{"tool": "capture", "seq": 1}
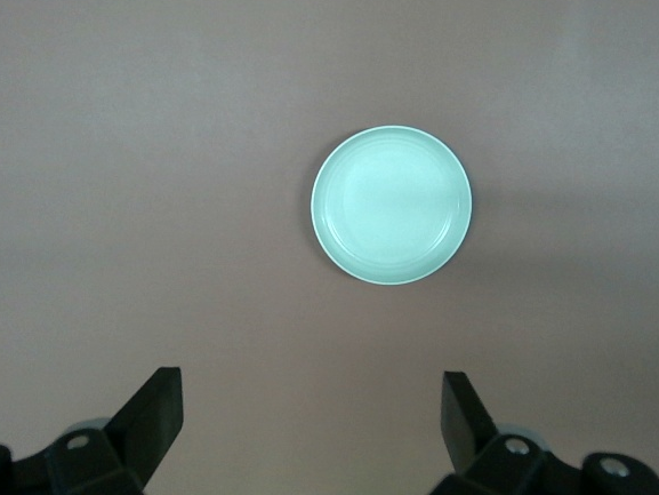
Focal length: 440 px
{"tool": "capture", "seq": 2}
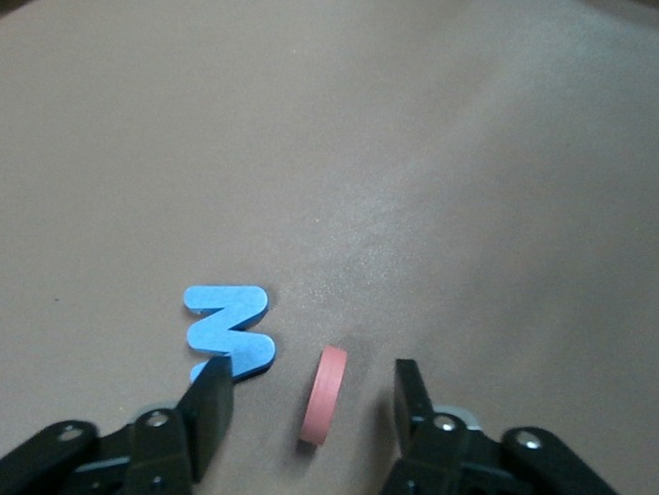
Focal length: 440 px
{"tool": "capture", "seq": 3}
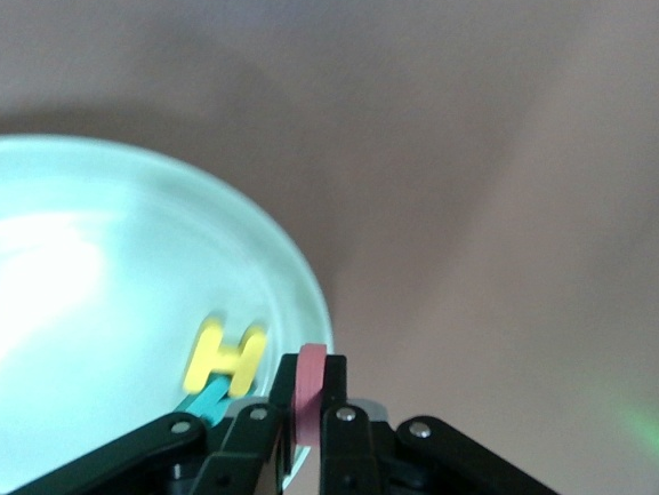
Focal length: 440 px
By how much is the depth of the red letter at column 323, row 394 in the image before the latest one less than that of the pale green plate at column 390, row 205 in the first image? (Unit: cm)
43.1 cm
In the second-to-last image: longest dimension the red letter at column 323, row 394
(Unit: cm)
3.0 cm
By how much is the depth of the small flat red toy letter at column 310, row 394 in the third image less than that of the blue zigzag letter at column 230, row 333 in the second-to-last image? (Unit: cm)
3.5 cm
